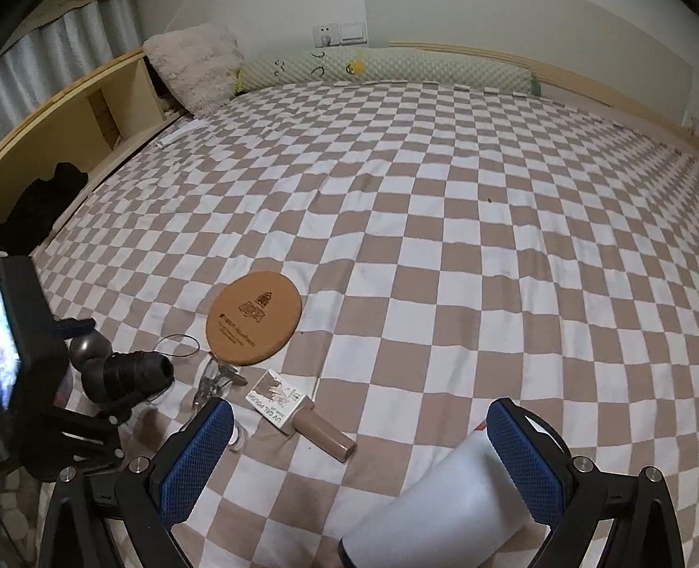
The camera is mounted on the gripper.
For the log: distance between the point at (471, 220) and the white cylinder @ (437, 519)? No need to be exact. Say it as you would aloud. two hundred seventy-nine millimetres
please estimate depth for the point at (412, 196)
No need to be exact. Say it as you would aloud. three hundred thirty-four millimetres
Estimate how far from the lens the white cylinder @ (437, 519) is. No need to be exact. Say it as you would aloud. one hundred millimetres
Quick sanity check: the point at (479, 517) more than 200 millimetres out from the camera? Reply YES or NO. NO
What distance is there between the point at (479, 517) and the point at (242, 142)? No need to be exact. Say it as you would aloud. six hundred thirty-five millimetres
